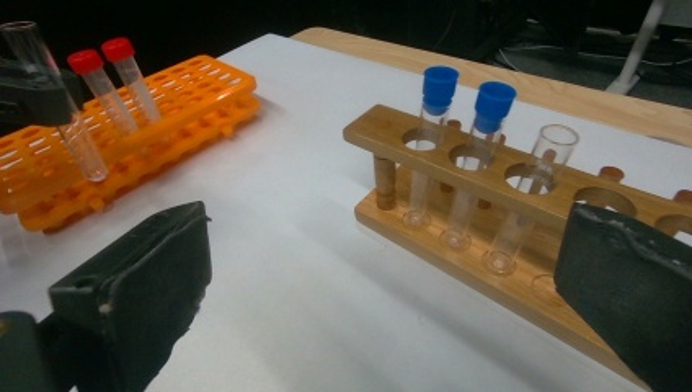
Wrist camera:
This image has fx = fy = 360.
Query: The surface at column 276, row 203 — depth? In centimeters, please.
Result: 30.1 cm
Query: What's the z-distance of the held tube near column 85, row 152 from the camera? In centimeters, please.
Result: 22.3 cm
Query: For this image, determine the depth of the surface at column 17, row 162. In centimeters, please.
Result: 30.8 cm
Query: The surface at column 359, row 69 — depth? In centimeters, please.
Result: 45.9 cm
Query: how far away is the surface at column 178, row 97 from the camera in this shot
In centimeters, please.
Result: 36.4 cm
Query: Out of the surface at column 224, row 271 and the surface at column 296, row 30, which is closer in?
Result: the surface at column 224, row 271
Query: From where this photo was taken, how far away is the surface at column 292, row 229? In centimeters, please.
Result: 27.8 cm
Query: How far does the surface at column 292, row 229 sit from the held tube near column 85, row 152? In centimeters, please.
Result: 14.5 cm
